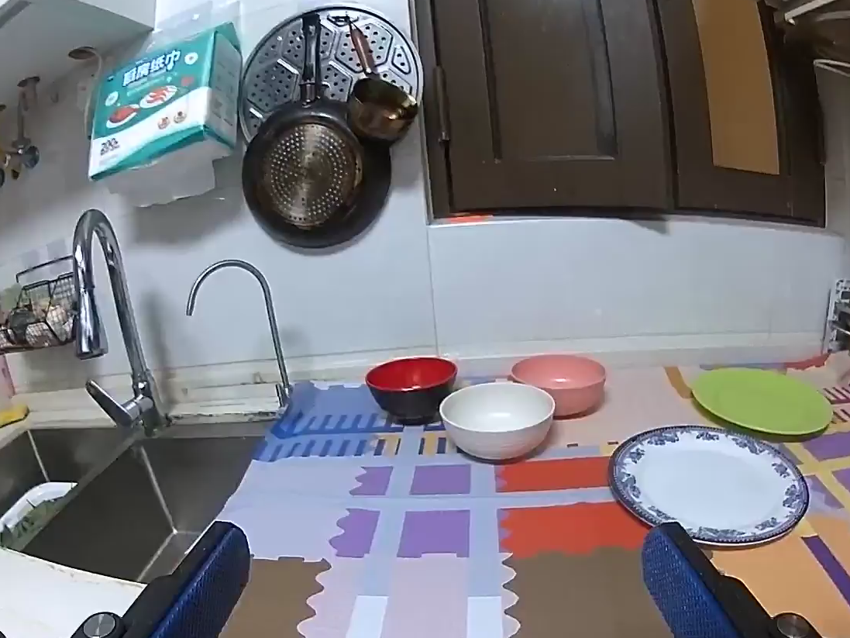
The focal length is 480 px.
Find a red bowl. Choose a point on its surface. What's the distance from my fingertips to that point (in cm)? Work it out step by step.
Where the fingertips would meet: at (445, 514), depth: about 13.1 cm
Red bowl: at (405, 399), depth: about 57.8 cm
Ahead = object depth - fingertip depth = 57.8 - 13.1 = 44.7 cm
Right of the fingertips: about -4.9 cm
Down from the fingertips: about -2.3 cm
Distance = sqrt(ahead^2 + right^2 + down^2) = sqrt(44.7^2 + (-4.9)^2 + (-2.3)^2) = 45.0 cm
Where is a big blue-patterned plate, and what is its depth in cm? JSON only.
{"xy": [732, 491], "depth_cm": 41.5}
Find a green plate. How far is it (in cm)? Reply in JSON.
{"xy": [776, 403], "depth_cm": 56.7}
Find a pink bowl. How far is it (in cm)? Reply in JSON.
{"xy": [552, 368], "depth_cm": 66.6}
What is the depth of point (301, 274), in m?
0.699
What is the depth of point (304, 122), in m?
0.566
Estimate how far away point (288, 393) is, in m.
0.672
